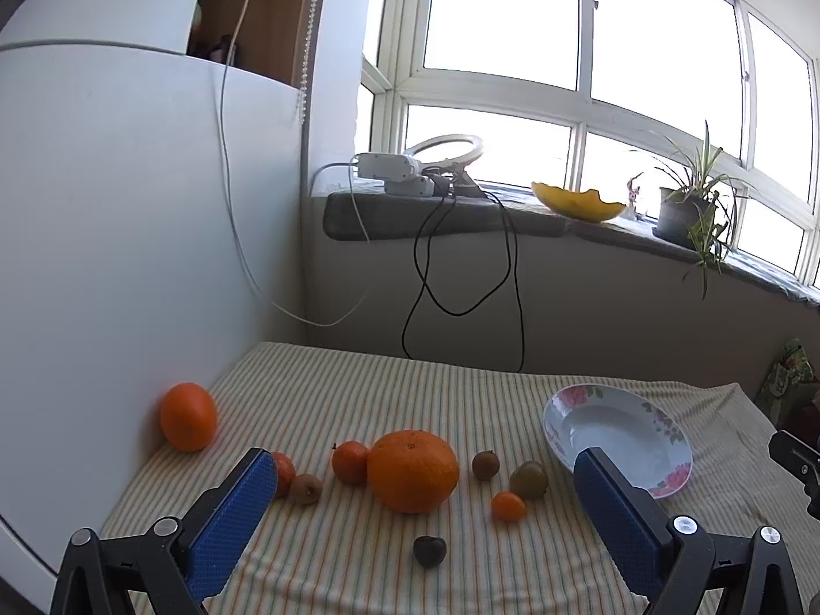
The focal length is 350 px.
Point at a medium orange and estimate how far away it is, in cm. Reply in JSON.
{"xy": [412, 467], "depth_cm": 24.9}
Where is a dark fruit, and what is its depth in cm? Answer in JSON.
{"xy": [428, 548], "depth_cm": 21.8}
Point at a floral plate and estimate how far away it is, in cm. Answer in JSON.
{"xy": [636, 433], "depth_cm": 34.7}
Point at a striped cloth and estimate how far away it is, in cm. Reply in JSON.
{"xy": [527, 608], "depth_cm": 19.0}
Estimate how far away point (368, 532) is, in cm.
24.4
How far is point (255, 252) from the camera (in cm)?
45.3
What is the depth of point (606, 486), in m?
0.08
